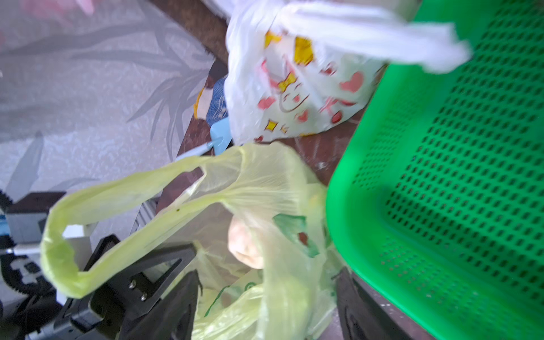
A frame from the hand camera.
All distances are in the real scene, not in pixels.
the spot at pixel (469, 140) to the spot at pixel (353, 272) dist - 185 mm
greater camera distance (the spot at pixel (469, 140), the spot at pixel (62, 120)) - The spot at pixel (62, 120)
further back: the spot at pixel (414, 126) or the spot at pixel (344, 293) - The spot at pixel (414, 126)
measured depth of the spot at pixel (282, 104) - 267 mm
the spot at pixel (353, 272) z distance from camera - 216 mm
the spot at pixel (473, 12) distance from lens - 206 mm
